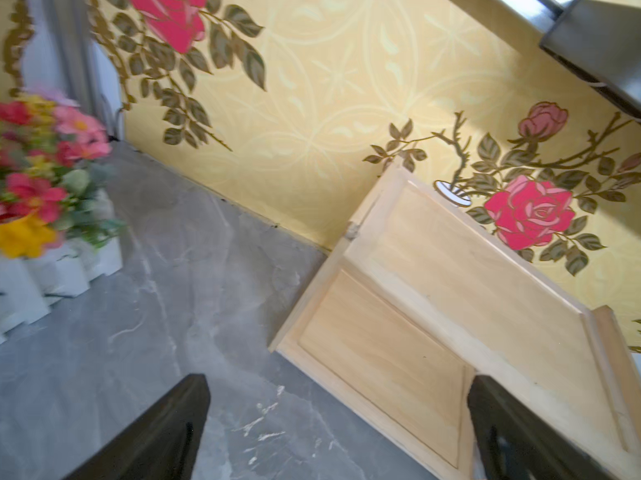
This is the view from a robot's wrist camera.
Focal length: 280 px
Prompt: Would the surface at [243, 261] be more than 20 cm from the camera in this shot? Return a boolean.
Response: true

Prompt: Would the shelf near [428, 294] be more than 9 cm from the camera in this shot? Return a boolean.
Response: true

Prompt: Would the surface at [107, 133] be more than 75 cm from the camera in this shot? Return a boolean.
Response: false

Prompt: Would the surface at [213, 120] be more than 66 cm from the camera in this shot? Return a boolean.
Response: false

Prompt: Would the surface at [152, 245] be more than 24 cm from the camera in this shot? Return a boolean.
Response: true

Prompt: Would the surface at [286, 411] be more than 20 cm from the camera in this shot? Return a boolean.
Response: true

